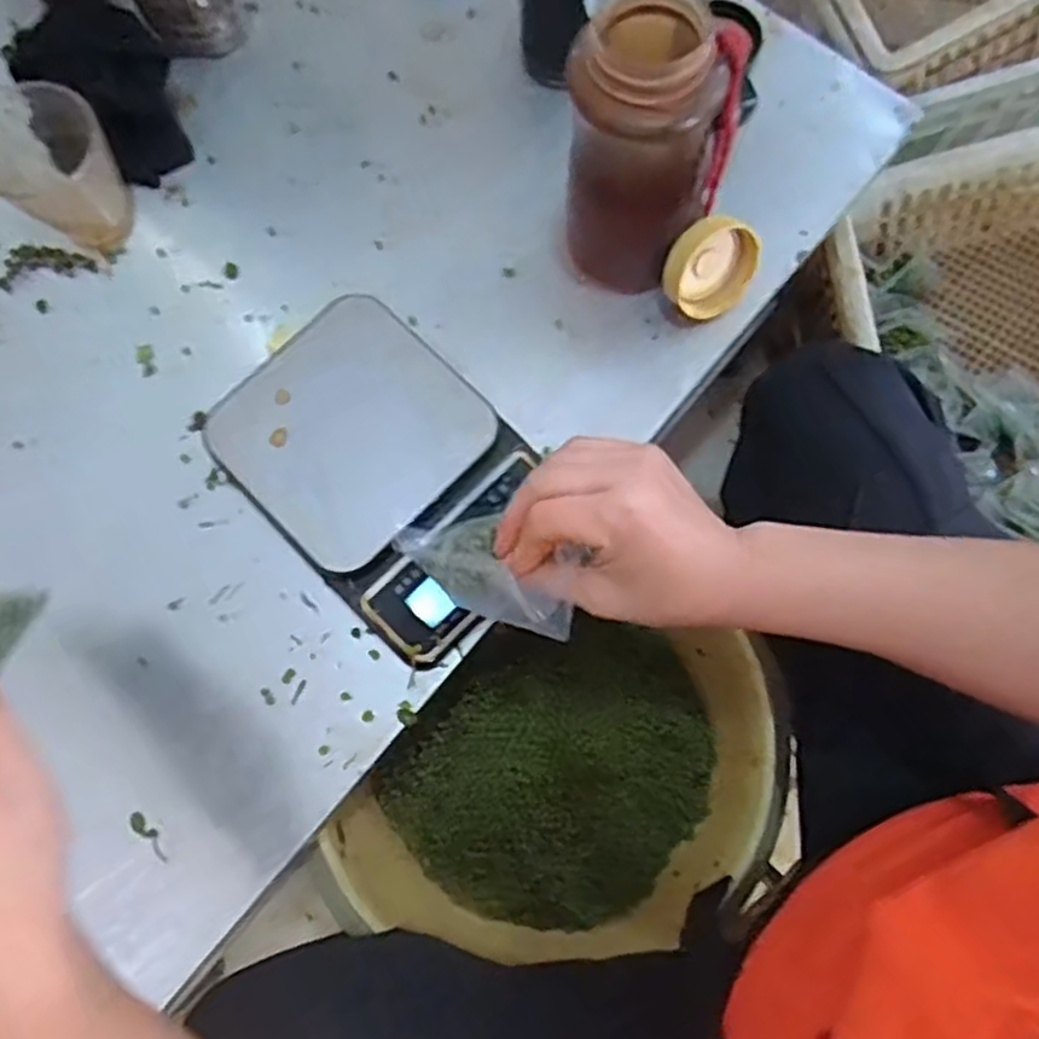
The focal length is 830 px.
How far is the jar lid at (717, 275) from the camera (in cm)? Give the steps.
Endpoints: (736, 219), (681, 317)
Physical size ≈ 7.6 cm
Size in pixels = sqrt((736 - 681)^2 + (317 - 219)^2) = 112 px
Distance from the camera = focal length * physical size / size in pixels = 830 * 7.6 / 112 = 56.3 cm
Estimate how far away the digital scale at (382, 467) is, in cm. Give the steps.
Endpoints: (246, 377), (479, 627)
Physical size ≈ 22.5 cm
Size in pixels = sqrt((479 - 246)^2 + (627 - 377)^2) = 342 px
Distance from the camera = focal length * physical size / size in pixels = 830 * 22.5 / 342 = 54.6 cm
